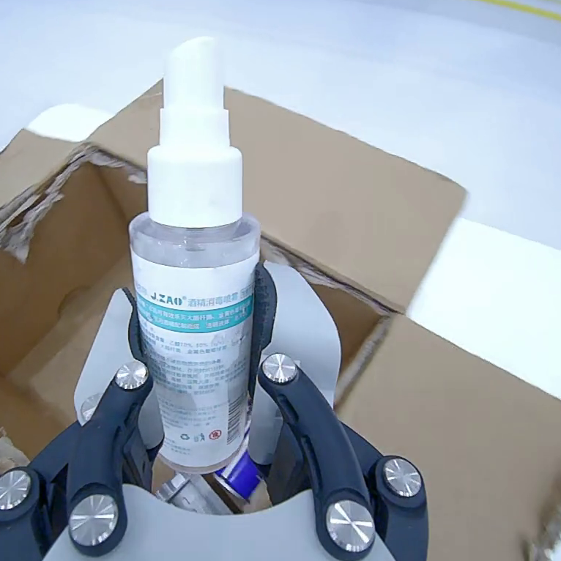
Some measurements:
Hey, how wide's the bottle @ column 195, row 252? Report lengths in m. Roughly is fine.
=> My estimate is 0.04 m.
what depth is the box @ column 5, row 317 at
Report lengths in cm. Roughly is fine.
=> Maybe 35 cm.
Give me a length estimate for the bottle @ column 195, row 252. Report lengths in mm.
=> Around 137 mm, longest side.
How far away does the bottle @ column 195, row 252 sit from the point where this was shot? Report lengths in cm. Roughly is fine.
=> It's 9 cm away.
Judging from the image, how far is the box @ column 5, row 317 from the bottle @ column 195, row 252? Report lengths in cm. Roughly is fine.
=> My estimate is 34 cm.
